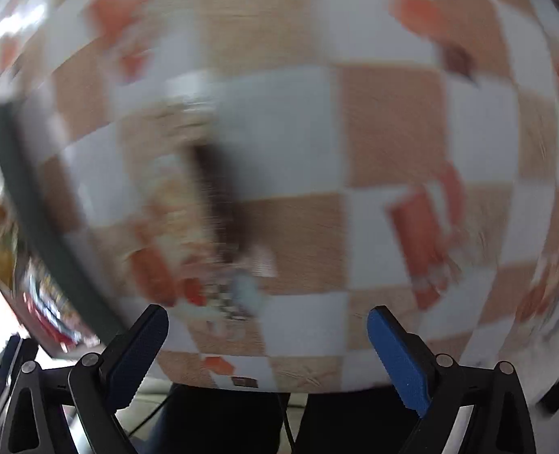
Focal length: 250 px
(1) For my depth test, please say which of the spot at pixel (342, 58) and the spot at pixel (329, 358) is the farther object.
Solution: the spot at pixel (329, 358)
(2) Estimate how far from the lens the spot at pixel (421, 317) is.
Solution: ~0.145 m
(3) In this picture, how far from the camera is the spot at pixel (230, 176)?
Solution: ~0.118 m
(4) I want to know how far the spot at pixel (297, 262) is from the camera.
Solution: ~0.135 m
(5) Tell me the distance from the viewpoint to the spot at pixel (123, 187).
Solution: ~0.124 m
(6) Can you tell how far the spot at pixel (284, 224) is from the camera?
Solution: ~0.126 m
